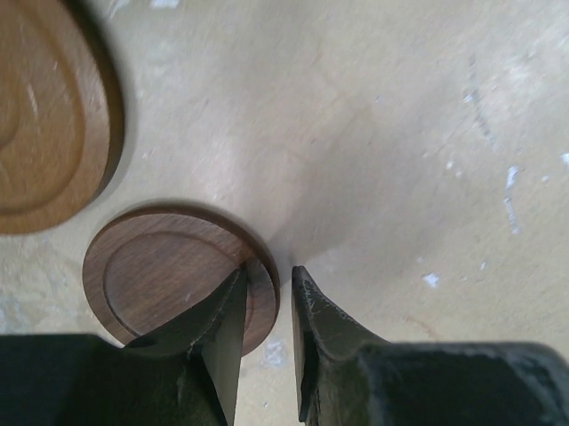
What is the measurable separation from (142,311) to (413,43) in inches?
6.23

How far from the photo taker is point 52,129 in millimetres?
124

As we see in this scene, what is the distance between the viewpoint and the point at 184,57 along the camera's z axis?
0.12 metres

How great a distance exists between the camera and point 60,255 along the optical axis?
157 millimetres

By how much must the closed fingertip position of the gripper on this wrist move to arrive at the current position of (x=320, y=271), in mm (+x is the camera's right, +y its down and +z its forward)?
(22, 0, 7)

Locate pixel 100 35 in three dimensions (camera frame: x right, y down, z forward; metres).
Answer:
(-0.064, -0.062, 0.117)

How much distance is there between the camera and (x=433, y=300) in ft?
0.53

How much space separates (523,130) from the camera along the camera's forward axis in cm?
12.6

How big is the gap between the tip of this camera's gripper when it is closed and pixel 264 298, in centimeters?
1.5

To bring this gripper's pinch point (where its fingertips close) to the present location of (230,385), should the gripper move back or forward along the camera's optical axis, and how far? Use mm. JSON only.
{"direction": "back", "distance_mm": 50}

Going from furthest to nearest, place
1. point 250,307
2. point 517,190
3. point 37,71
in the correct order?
point 250,307, point 517,190, point 37,71

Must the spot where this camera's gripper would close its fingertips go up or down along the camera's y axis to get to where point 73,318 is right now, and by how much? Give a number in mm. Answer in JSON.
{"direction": "down", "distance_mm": 27}

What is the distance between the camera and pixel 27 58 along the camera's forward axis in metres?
0.11

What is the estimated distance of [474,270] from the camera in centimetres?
15.2

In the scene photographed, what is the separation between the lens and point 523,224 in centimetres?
14.2

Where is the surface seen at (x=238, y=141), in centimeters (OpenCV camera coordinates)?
(-1.9, -2.8, 13.1)

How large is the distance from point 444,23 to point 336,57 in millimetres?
36

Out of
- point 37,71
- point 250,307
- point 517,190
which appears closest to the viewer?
point 37,71

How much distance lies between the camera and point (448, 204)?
0.457ft

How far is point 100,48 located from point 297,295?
0.11 metres

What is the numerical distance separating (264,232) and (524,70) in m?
0.11

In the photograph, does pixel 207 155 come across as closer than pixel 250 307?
Yes

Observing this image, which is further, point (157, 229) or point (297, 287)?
point (157, 229)

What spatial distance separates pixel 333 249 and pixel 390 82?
7.0 centimetres

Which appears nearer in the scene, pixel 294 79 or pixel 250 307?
pixel 294 79

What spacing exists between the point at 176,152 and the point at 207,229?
33mm

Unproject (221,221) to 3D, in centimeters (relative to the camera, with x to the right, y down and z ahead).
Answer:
(-2.8, 0.2, 14.3)
